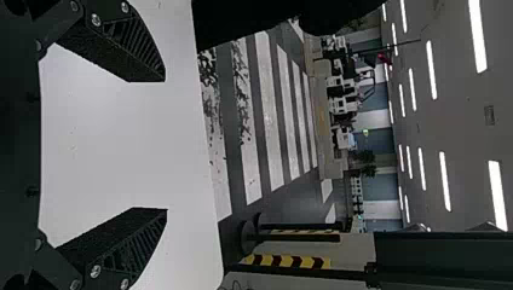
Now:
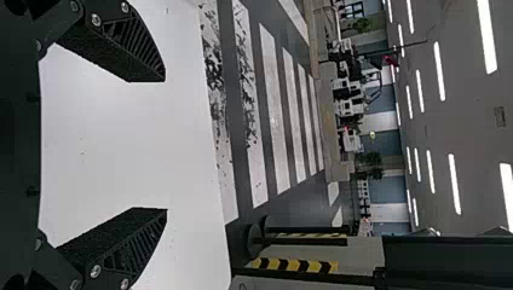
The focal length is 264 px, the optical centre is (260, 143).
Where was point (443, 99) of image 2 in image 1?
[435, 98]
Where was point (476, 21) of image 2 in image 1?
[467, 20]
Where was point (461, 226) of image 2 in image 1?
[451, 222]
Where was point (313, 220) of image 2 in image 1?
[307, 217]
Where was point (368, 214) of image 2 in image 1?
[361, 211]
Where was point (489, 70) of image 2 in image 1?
[479, 70]
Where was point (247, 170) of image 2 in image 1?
[241, 167]
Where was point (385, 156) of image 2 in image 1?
[378, 154]
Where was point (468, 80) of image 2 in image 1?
[459, 79]
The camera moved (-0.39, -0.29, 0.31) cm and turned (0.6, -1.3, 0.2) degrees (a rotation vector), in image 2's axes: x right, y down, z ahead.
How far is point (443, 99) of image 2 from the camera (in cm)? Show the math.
In image 1: (435, 98)
Lens distortion: small
Corrected for the turn = (435, 98) rotated by (-0.6, 1.3, -0.2) degrees = (443, 100)
Parallax in y = 100 - 99 = 1 px, too small to triangulate
Estimated depth ≈ 556.3 cm
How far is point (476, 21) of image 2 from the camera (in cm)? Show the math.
In image 1: (467, 20)
Lens distortion: small
Corrected for the turn = (467, 20) rotated by (-0.6, 1.3, -0.2) degrees = (475, 20)
Parallax in x = 475 - 476 = -1 px, too small to triangulate
Estimated depth ≈ 371.3 cm
